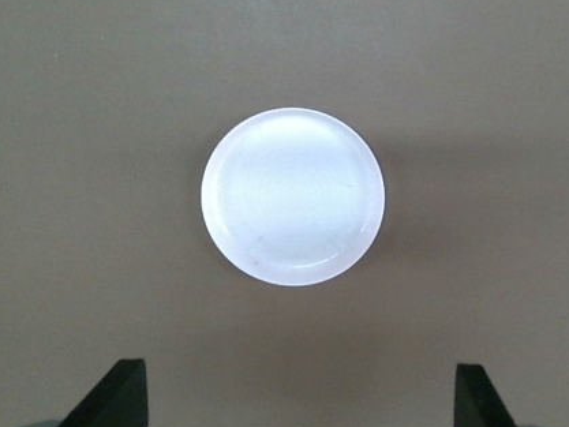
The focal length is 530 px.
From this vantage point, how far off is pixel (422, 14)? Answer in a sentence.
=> In camera coordinates, pixel (422, 14) has a depth of 49.8 centimeters.
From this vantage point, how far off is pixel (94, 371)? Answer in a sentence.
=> In camera coordinates, pixel (94, 371) has a depth of 62.5 centimeters.
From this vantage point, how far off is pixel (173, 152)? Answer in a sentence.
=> In camera coordinates, pixel (173, 152) has a depth of 55.3 centimeters.
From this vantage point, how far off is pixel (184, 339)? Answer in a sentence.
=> In camera coordinates, pixel (184, 339) has a depth of 60.7 centimeters.
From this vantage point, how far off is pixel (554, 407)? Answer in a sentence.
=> In camera coordinates, pixel (554, 407) has a depth of 59.6 centimeters.
